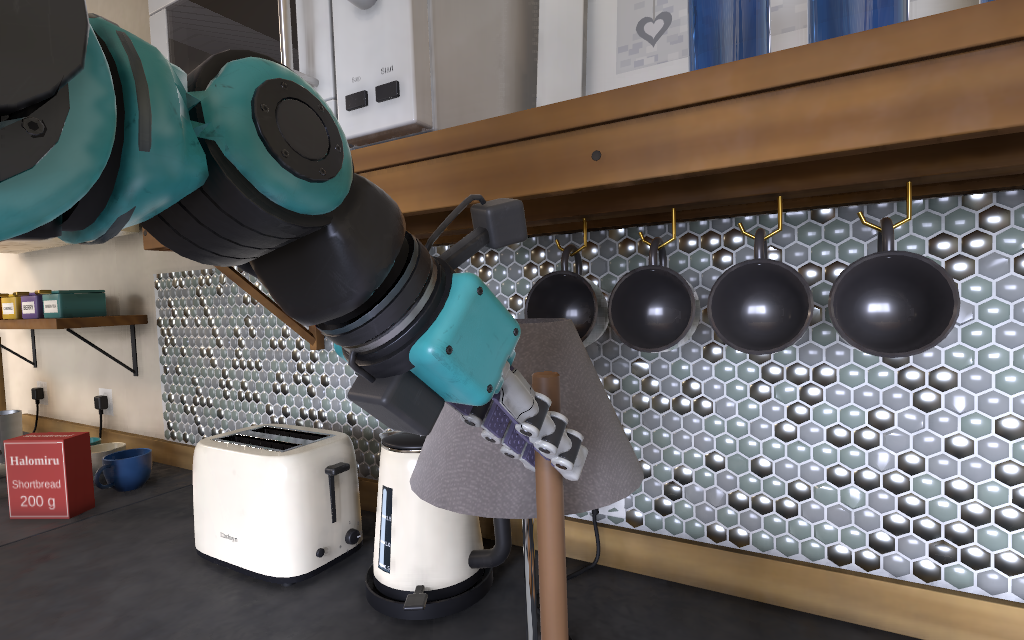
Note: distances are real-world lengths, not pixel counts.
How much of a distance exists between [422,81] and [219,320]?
3.158ft

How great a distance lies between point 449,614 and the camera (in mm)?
685

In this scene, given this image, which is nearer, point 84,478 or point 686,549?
point 686,549

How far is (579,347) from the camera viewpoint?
0.498m

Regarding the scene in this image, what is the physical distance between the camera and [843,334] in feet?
1.560

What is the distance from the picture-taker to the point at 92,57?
136 mm

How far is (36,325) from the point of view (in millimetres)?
1311

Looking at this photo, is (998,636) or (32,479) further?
(32,479)

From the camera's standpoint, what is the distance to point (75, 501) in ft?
3.497

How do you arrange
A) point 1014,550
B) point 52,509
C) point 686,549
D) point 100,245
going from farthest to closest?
point 100,245
point 52,509
point 686,549
point 1014,550

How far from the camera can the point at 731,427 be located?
0.705m

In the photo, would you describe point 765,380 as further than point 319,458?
No

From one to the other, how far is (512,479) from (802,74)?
363 mm

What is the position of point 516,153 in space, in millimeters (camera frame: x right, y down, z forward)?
(4, -151, 483)

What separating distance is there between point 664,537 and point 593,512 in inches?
4.10

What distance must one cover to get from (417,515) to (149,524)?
66.6 cm

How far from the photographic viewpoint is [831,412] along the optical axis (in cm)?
64.7

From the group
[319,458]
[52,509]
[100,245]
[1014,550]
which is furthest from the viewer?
[100,245]

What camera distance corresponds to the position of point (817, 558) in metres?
0.664

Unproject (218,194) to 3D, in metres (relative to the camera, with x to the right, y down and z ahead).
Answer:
(-0.098, -0.042, 0.178)

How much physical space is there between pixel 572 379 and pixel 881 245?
0.328 metres

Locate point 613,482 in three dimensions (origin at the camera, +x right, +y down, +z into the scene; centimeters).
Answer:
(8.6, 13.8, 45.1)

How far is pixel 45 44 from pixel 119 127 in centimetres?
3.9
